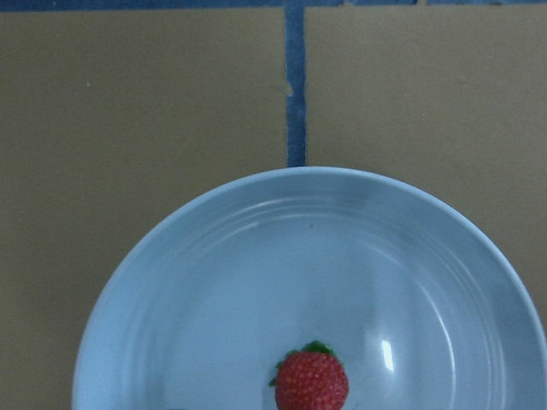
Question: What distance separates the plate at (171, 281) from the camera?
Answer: 175 mm.

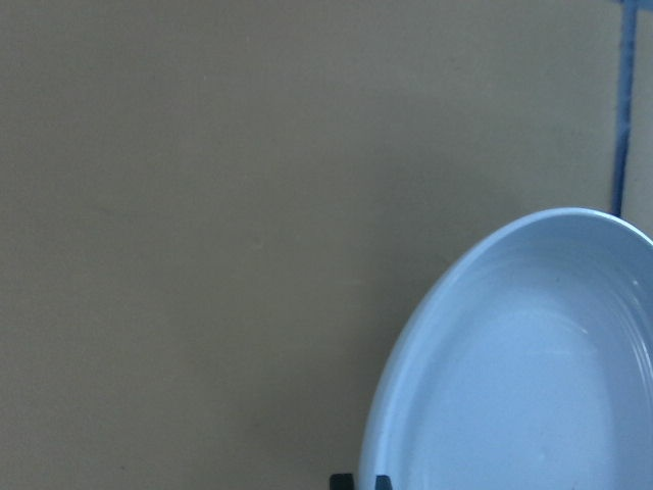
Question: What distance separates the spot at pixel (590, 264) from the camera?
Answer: 217 mm.

